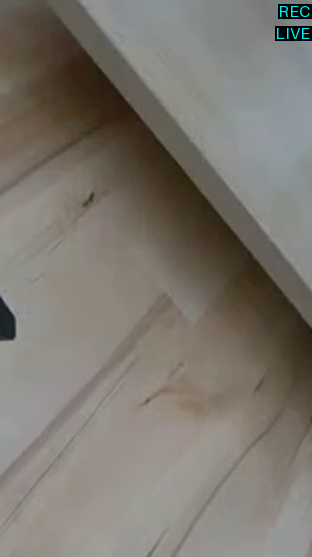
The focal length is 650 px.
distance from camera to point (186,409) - 28 cm
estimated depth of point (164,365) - 28 cm
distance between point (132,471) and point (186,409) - 4 cm
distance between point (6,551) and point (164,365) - 11 cm
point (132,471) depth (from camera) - 25 cm
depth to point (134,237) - 31 cm
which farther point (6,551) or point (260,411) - point (260,411)
